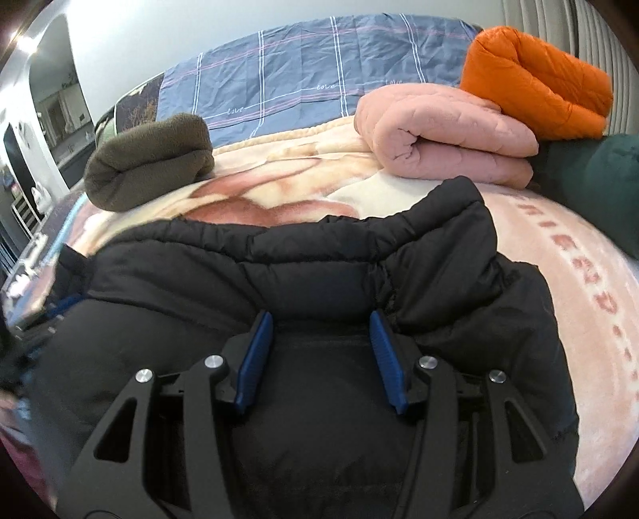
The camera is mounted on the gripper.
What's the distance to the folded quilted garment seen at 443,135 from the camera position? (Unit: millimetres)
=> 216 millimetres
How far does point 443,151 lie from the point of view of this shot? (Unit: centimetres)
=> 23.1 centimetres
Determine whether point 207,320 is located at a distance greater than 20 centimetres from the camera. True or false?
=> False
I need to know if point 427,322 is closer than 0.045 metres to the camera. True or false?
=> False
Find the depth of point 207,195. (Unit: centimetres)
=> 30.3 centimetres
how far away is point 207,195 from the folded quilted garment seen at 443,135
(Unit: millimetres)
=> 301 millimetres
